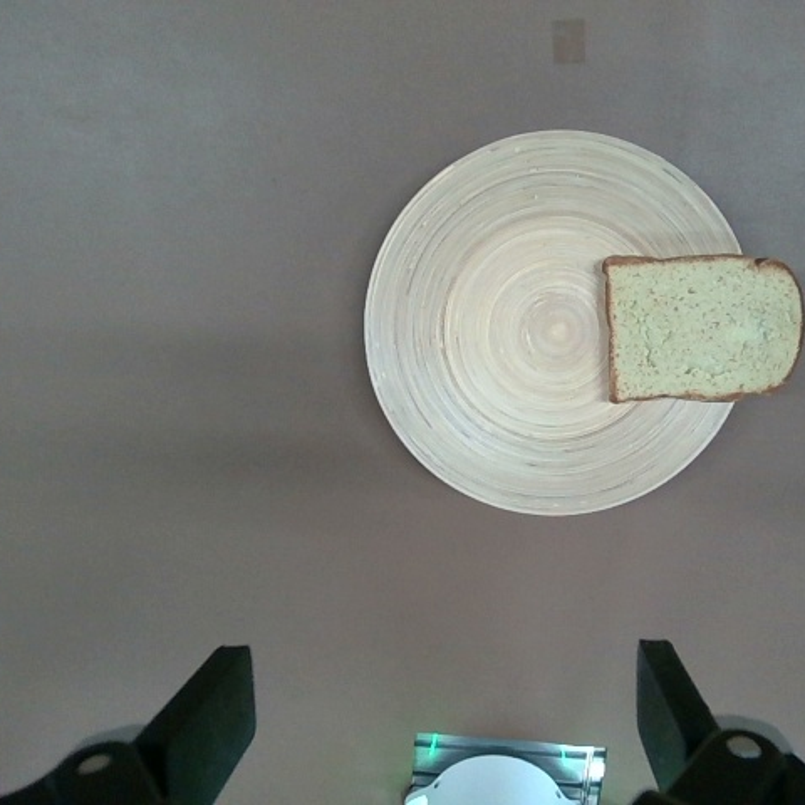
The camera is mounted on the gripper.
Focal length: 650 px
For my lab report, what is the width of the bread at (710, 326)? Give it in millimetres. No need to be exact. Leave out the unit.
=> 140
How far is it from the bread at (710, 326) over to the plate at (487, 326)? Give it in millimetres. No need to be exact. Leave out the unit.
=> 175
